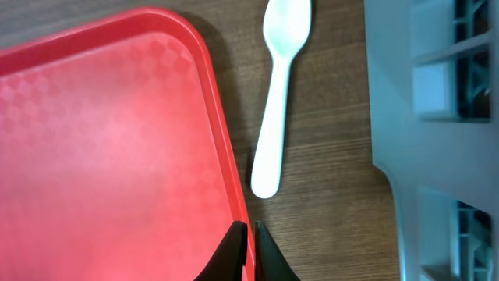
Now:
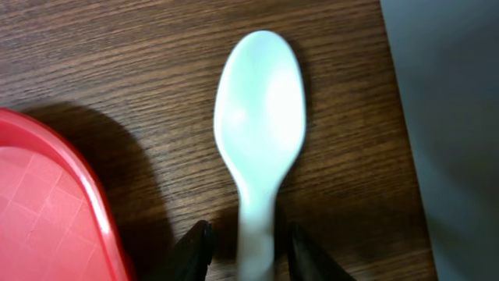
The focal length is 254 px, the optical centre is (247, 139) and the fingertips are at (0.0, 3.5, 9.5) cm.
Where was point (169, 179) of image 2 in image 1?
[236, 57]
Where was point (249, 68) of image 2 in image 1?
out of view
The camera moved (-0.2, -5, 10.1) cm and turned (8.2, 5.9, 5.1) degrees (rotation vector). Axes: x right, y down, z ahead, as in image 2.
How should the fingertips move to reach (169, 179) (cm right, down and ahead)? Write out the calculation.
In image 1: (236, 57)
Lens distortion: small
Corrected for the turn = (236, 57) rotated by (-8.2, -5.9, -5.1) degrees = (205, 97)
Disparity in y = 97 - 179 = -82 px
Pixels from centre = 97 - 139 = -42 px
Depth = (focal length * move down - pixels from centre * move ahead) / disparity = (254 * (-5) - (-42) * 10.1) / (-82) = (-1270 - (-424.2)) / (-82) = -845.8 / (-82) = 10.3 cm
Right of the camera = (x - centre x) * depth / focal length = (169 - 247) * 10.3 / 254 = -3.2 cm
Down from the camera = (y - centre y) * depth / focal length = (179 - 139) * 10.3 / 254 = 1.6 cm
From the fingertips = (right, down, depth) - fingertips = (-3.2, 1.6, 10.3) - (0.0, 3.5, 9.5) = (-3.2, -1.9, 0.8) cm
Between the fingers? maybe
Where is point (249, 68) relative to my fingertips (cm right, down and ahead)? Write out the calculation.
In image 1: out of view, so can't triangulate
Estimated depth: about 9.4 cm
Right of the camera = (x - centre x) * depth / focal length = (249 - 247) * 9.4 / 254 = 0.1 cm
Down from the camera = (y - centre y) * depth / focal length = (68 - 139) * 9.4 / 254 = -2.6 cm
From the fingertips = (right, down, depth) - fingertips = (0.1, -2.6, 9.4) - (0.0, 3.5, 9.5) = (0.1, -6.1, -0.1) cm
Between the fingers? no
